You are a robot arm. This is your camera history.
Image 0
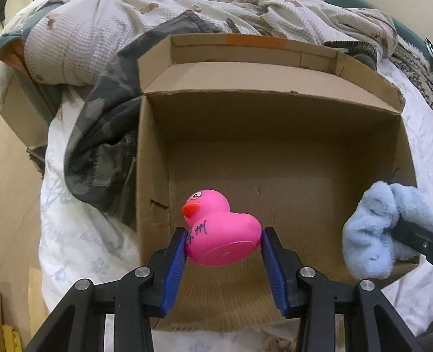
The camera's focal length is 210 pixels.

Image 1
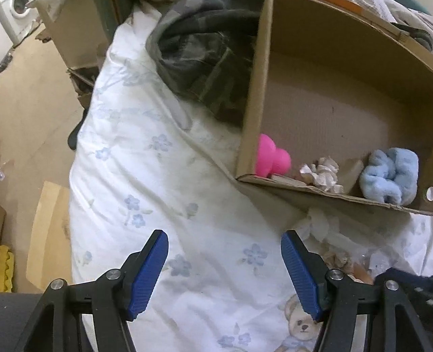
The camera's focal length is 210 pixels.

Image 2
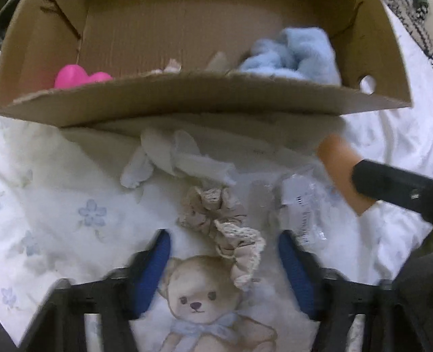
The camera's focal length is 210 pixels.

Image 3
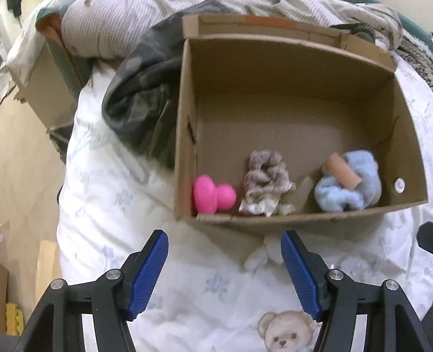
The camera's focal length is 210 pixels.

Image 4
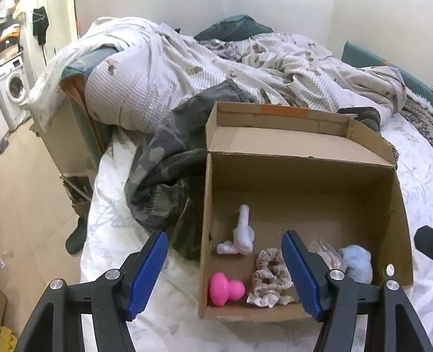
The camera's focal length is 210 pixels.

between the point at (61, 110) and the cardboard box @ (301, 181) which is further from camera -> The point at (61, 110).
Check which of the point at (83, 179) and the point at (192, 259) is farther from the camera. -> The point at (83, 179).
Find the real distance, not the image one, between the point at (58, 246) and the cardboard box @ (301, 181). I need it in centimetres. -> 105.2 cm.
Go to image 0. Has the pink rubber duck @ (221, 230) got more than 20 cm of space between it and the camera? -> No.
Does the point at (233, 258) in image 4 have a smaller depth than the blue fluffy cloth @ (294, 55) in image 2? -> No.
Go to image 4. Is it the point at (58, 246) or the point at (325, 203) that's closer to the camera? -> The point at (325, 203).
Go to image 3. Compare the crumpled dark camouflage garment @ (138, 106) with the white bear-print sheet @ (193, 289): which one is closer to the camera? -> The white bear-print sheet.
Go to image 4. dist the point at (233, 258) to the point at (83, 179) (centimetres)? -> 87.8 cm.
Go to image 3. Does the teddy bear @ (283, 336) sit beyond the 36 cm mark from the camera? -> No.
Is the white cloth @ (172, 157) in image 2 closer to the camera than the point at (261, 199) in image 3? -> Yes.
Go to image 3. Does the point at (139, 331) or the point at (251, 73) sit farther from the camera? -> The point at (251, 73).
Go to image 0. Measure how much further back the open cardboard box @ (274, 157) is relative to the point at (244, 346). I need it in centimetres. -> 8.2 cm.
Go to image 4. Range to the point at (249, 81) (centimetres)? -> 56.1 cm.
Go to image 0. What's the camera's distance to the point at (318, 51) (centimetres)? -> 28.1 cm.
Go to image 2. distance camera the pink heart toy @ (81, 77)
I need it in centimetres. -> 11.6 cm.
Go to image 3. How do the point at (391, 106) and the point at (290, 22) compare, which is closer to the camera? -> The point at (391, 106).
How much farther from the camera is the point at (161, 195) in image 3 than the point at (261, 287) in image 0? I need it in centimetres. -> 5.0 cm.
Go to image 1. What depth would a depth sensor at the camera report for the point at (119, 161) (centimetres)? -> 21.2 cm.
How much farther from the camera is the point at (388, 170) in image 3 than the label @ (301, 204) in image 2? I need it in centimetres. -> 6.8 cm.
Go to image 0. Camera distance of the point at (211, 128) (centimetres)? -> 21.9 cm.
